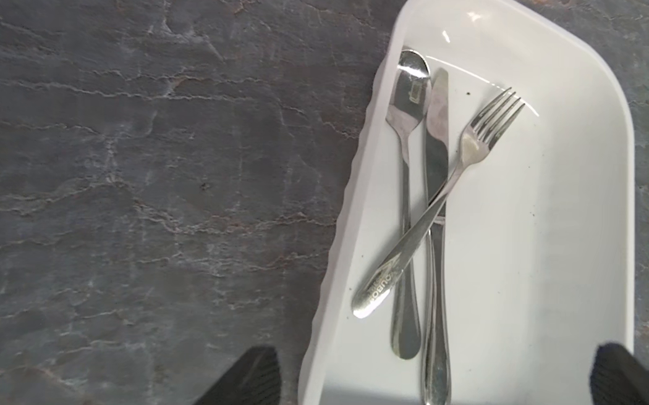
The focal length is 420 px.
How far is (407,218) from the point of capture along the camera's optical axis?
0.245 meters

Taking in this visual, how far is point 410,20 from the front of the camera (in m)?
0.190

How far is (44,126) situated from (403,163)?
0.563 ft

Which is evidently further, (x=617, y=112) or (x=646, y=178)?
(x=646, y=178)

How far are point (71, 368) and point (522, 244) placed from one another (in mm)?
238

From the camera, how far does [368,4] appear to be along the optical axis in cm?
26.0

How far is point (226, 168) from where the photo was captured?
9.09 inches

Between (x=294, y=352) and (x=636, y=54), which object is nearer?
(x=294, y=352)

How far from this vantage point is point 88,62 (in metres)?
0.223

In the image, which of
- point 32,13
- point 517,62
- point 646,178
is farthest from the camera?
point 646,178

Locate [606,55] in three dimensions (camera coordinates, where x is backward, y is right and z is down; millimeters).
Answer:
(-310, 246, -118)

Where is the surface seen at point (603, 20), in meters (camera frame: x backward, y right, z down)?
(-0.314, 0.250, -0.152)

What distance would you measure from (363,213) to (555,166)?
14.5 cm

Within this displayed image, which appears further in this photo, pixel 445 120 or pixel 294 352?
pixel 445 120

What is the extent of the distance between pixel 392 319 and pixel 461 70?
155 mm

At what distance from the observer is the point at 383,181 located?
24.6cm

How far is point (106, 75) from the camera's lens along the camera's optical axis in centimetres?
22.4

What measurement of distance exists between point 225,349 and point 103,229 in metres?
0.074

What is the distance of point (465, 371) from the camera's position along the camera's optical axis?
0.806 feet

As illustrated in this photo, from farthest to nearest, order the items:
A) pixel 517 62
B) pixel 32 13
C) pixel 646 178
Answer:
1. pixel 646 178
2. pixel 517 62
3. pixel 32 13

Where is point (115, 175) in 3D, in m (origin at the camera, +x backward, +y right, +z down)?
(-0.220, -0.091, -0.014)

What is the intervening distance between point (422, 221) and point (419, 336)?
0.059m

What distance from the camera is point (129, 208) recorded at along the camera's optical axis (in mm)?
220
